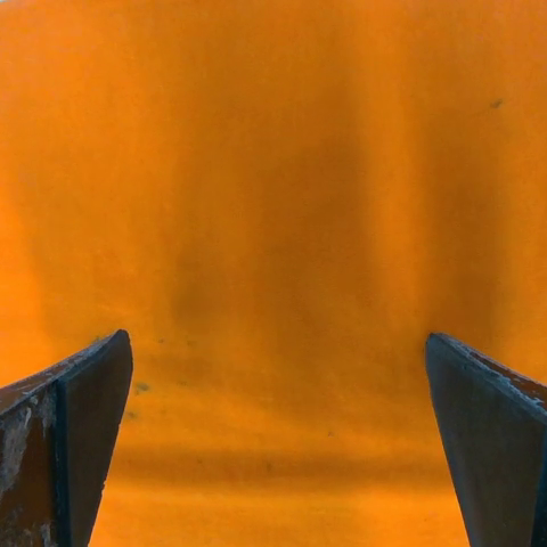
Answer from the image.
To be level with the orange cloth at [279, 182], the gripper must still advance 37mm.
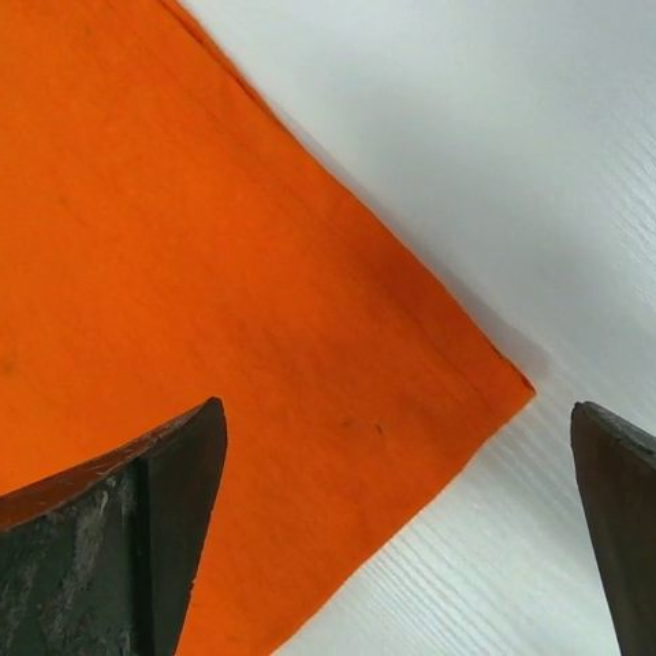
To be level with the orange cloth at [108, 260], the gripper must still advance 88mm.
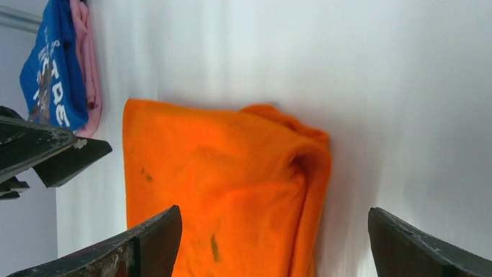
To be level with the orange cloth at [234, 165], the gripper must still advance 58mm.
